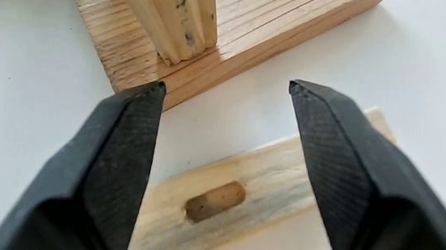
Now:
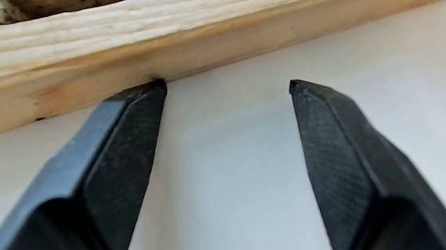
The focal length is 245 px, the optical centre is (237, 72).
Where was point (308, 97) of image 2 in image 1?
on the gripper
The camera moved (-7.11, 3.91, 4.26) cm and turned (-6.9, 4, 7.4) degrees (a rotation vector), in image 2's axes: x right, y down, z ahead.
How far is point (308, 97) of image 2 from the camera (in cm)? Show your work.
In image 1: it moves with the camera, so can't triangulate
Estimated depth ≈ 8.3 cm
